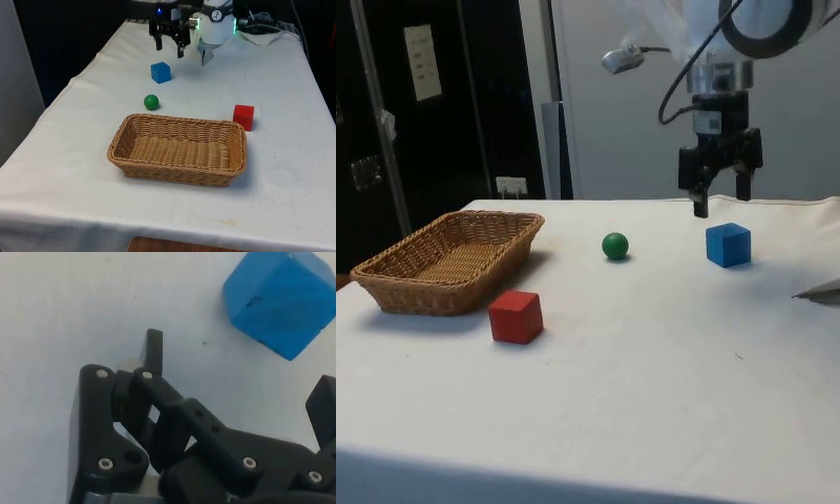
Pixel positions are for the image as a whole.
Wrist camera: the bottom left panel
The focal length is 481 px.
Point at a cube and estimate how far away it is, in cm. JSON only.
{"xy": [283, 294], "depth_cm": 26.6}
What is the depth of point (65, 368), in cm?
35.8
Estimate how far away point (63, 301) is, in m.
0.32
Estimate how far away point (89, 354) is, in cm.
35.1
